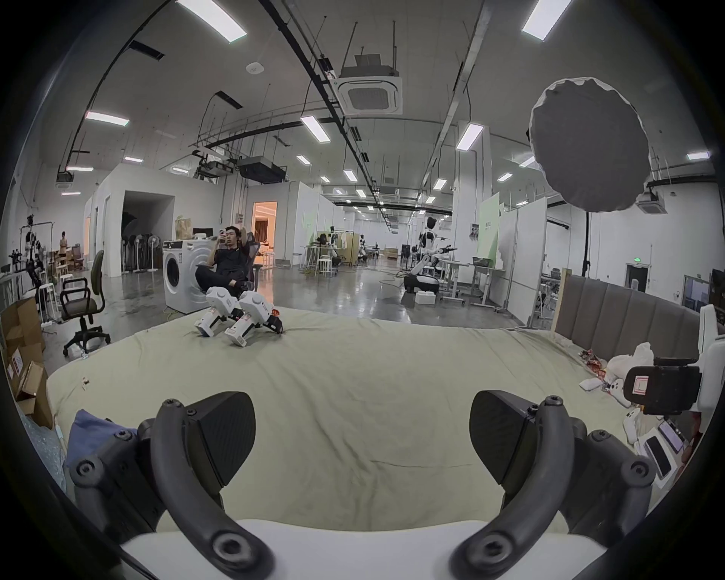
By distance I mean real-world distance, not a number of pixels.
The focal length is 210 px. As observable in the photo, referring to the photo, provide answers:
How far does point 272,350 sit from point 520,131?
7.182 meters

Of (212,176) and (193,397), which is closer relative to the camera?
(193,397)

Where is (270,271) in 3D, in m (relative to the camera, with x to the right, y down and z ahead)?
(-2.634, -0.536, 5.694)

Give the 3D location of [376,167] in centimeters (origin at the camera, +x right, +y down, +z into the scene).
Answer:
(49.5, -454.4, 703.4)

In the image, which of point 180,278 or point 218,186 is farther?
point 218,186

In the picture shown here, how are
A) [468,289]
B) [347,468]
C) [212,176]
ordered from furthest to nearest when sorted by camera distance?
[212,176]
[468,289]
[347,468]

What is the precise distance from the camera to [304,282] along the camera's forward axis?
183.72 inches

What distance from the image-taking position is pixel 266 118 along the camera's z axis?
407.0 cm

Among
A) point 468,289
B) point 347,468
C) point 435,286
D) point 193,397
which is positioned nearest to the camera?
point 347,468

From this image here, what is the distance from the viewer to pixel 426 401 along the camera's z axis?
464mm

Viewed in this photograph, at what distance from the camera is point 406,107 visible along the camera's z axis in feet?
13.601

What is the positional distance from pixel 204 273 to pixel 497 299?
14.258 ft

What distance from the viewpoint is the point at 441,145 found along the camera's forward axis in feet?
16.728

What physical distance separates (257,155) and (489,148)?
7.341 m

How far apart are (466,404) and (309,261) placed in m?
6.248

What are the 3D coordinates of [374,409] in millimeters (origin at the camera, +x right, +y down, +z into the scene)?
(24, 265, 429)

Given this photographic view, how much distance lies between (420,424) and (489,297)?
4305mm

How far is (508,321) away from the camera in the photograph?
266.2 centimetres

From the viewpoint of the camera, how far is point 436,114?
4.146 meters

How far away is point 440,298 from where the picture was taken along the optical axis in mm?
3747

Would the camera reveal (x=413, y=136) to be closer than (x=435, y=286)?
No

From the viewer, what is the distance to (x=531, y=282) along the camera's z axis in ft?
7.607

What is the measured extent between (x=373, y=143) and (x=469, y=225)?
4050mm
